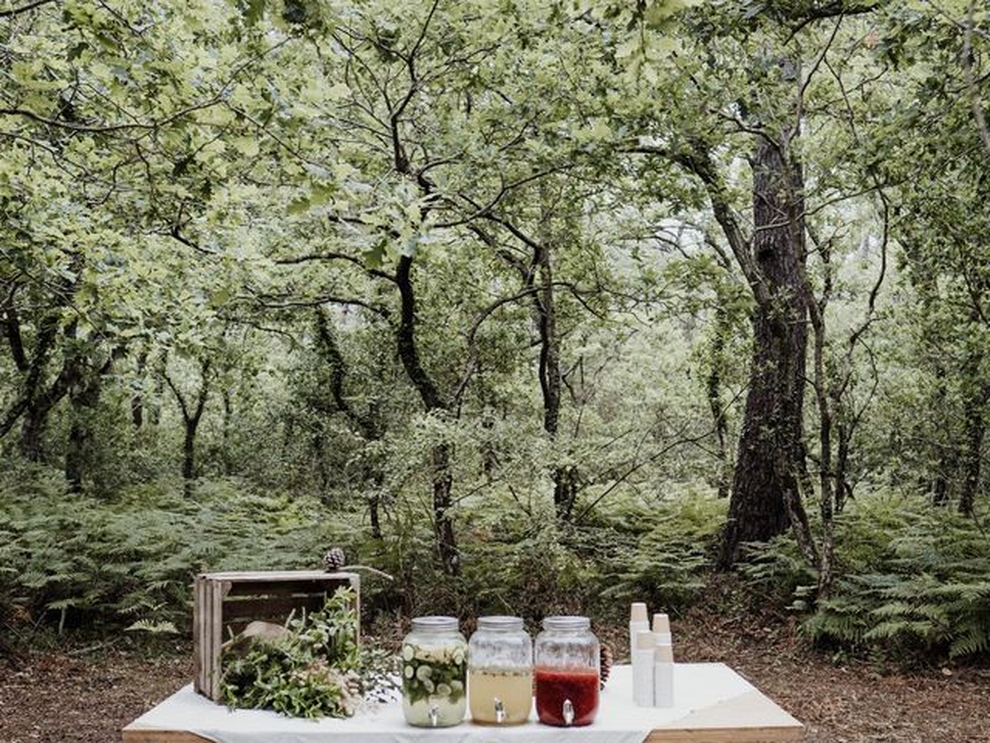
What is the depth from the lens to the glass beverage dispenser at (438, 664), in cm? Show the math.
Opposite edges: (434, 615), (434, 728)
Actual size across the view ≈ 30.2 cm
Size in the image = 728 - 615 = 113 px
Focal length ≈ 940 px
Distance from the camera = focal length * actual size / size in the image = 940 * 30.2 / 113 = 251.2 cm
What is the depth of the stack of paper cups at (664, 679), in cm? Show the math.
Opposite edges: (664, 643), (664, 708)
Actual size across the view ≈ 19.2 cm
Size in the image = 708 - 643 = 65 px
Distance from the camera = focal length * actual size / size in the image = 940 * 19.2 / 65 = 277.7 cm
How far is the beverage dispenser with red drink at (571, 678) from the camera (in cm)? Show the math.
Opposite edges: (567, 615), (566, 727)
Actual size across the view ≈ 30.1 cm
Size in the image = sqrt((567 - 566)^2 + (727 - 615)^2) = 112 px
Distance from the camera = focal length * actual size / size in the image = 940 * 30.1 / 112 = 252.6 cm
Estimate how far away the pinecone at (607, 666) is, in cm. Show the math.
Opposite edges: (602, 643), (602, 689)
Actual size across the view ≈ 14.5 cm
Size in the image = 689 - 643 = 46 px
Distance from the camera = focal length * actual size / size in the image = 940 * 14.5 / 46 = 296.3 cm
